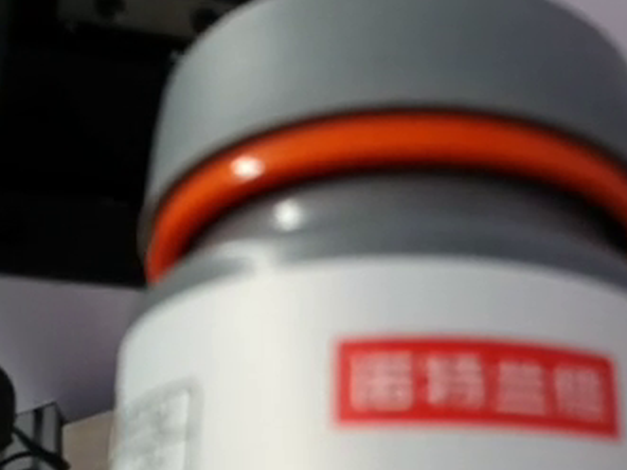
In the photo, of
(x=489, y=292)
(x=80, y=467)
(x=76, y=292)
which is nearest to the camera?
(x=489, y=292)

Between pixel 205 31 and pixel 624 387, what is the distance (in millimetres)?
147

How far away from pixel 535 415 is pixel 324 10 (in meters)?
0.04

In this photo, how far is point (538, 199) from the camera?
0.237 feet

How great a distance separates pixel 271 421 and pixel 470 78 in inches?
1.18

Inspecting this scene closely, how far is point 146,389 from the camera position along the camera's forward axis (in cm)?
7.0

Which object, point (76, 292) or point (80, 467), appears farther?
point (76, 292)

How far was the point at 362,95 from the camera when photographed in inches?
2.83

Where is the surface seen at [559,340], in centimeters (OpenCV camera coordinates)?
(1.6, 0.7, 6.3)

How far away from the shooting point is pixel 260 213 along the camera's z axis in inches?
2.90

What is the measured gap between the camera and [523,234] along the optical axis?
6.6cm

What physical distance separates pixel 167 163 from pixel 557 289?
0.114 feet

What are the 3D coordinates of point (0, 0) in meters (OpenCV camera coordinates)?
(-0.052, -0.039, 0.155)

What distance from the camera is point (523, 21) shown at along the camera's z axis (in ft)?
0.25

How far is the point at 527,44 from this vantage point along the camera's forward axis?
7.5cm

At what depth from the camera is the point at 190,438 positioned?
0.06 m

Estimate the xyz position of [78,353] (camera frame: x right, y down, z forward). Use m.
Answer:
(-0.200, 0.099, 0.809)

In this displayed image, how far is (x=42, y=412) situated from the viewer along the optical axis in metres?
0.80

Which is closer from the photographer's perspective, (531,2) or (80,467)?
(531,2)

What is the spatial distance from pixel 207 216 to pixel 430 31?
2.3 centimetres

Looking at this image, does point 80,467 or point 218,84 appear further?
point 80,467

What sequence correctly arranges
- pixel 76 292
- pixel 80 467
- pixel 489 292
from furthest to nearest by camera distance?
1. pixel 76 292
2. pixel 80 467
3. pixel 489 292
